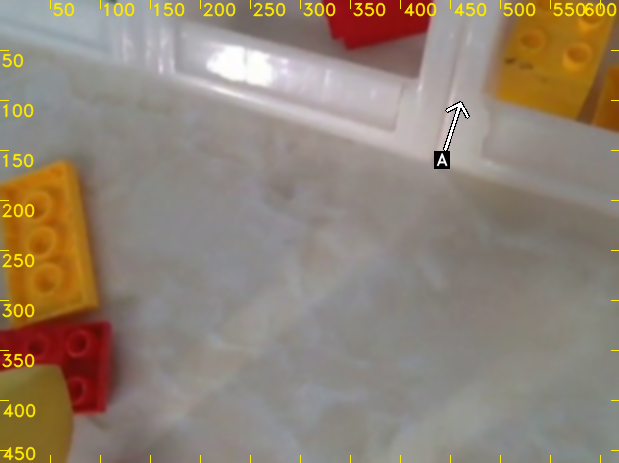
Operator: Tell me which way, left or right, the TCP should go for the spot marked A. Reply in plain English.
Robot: Right, no doubt.
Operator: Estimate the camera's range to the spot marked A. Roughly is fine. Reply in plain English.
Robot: Estimated at 216 millimeters.
